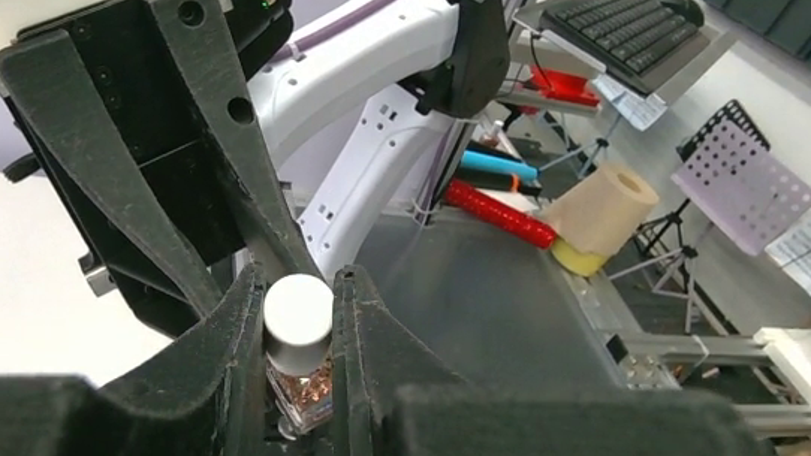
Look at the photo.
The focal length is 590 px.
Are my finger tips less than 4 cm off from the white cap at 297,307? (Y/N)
Y
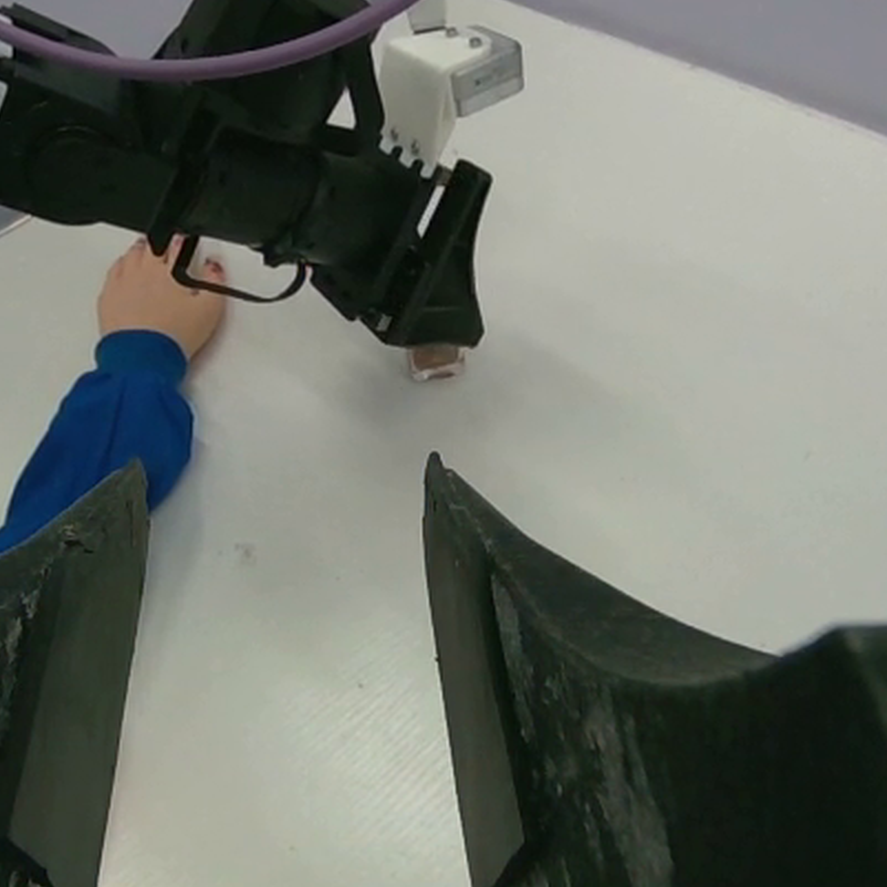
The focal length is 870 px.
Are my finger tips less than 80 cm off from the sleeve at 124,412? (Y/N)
Y
